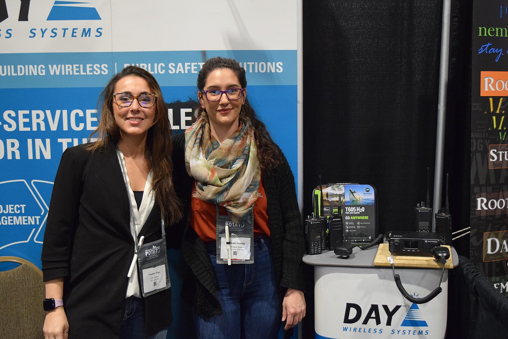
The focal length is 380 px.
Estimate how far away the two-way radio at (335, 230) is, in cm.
190.2
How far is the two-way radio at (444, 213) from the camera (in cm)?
188.7
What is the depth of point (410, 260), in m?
1.67
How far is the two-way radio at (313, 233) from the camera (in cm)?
184.5
